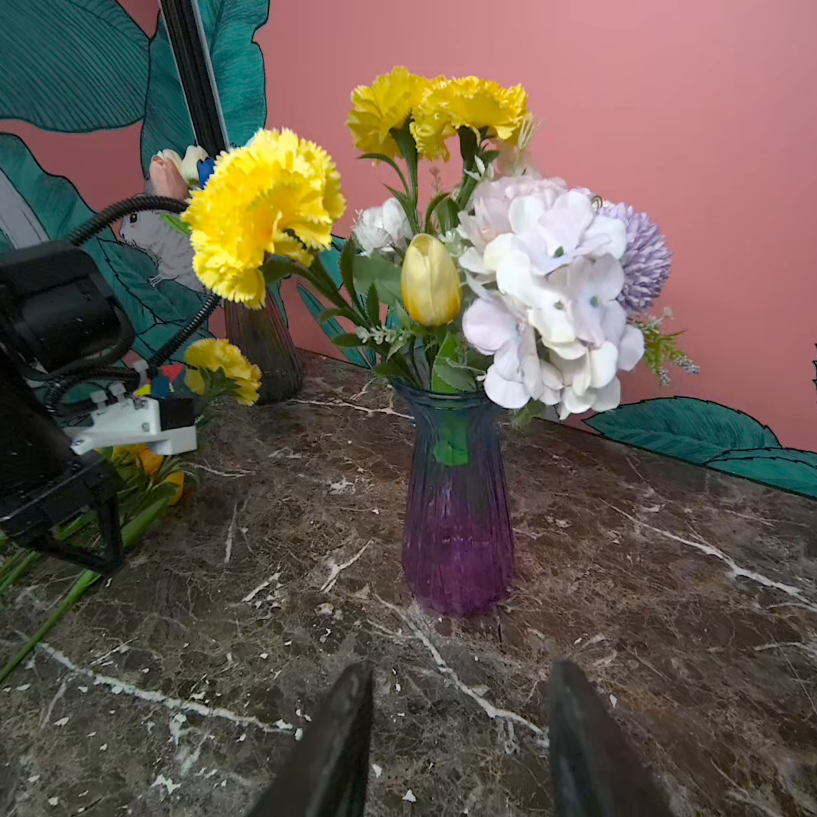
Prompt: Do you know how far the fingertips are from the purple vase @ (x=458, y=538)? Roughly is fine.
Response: 28 centimetres.

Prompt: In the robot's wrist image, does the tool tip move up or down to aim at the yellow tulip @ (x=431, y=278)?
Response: Up.

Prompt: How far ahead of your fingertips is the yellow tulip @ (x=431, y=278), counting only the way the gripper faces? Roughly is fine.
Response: 18 centimetres.

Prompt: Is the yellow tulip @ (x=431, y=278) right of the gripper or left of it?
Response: Left.

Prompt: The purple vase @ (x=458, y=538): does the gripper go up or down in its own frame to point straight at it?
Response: Down.

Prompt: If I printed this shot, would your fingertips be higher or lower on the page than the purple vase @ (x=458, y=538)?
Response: Lower.

